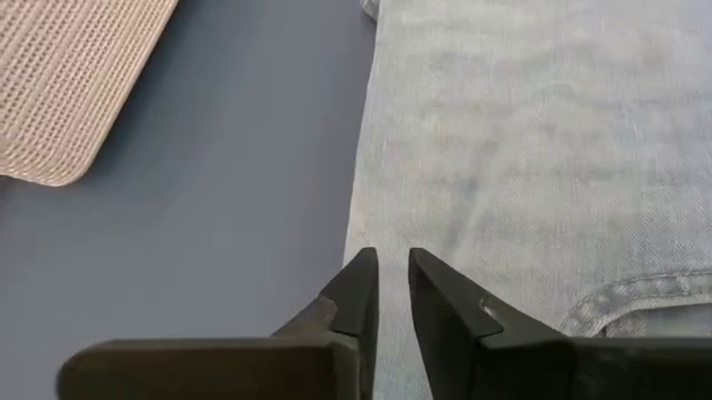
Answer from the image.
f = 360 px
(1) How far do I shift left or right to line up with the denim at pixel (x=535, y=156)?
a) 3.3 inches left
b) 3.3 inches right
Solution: b)
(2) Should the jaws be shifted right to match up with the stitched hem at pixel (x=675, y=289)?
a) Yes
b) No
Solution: a)
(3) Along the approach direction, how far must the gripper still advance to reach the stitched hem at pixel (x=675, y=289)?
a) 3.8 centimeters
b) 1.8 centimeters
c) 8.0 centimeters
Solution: a)
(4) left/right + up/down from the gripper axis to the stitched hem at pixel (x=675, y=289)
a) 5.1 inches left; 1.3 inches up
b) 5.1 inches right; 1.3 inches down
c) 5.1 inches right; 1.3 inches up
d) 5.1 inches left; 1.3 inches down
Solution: b)
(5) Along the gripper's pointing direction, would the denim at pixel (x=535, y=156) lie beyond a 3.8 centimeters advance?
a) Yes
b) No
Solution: a)
